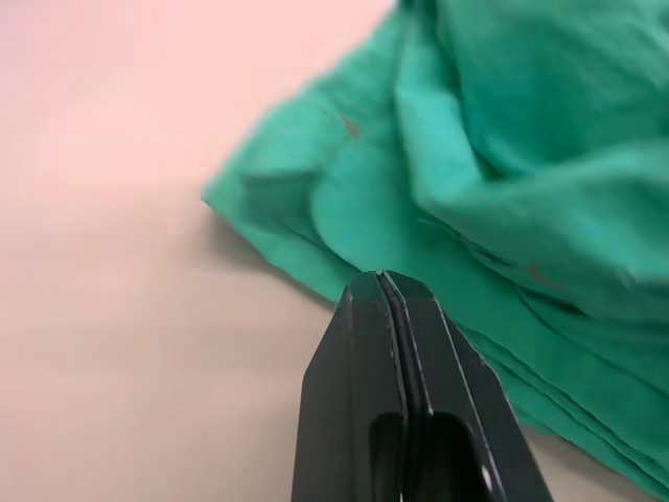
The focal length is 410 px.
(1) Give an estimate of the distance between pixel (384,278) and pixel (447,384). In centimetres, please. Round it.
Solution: 3 centimetres
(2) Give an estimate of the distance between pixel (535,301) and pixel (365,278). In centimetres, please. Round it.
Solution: 6 centimetres
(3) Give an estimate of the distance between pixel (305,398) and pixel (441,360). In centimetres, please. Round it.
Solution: 2 centimetres
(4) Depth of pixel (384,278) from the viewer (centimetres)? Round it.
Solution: 8 centimetres
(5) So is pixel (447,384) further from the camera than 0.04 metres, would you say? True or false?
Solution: true
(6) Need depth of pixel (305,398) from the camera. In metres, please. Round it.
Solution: 0.07 metres
